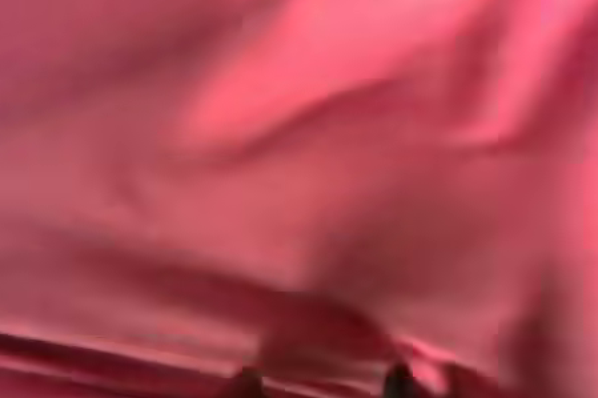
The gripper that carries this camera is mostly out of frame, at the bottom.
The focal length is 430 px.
Question: would 2 centimeters of forward travel leave the gripper short of the red cloth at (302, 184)
Answer: No

Question: Before approaching the red cloth, how far must I move horizontally and vertically to be lined up?
Answer: Left 0.4 centimeters / up 4.5 centimeters

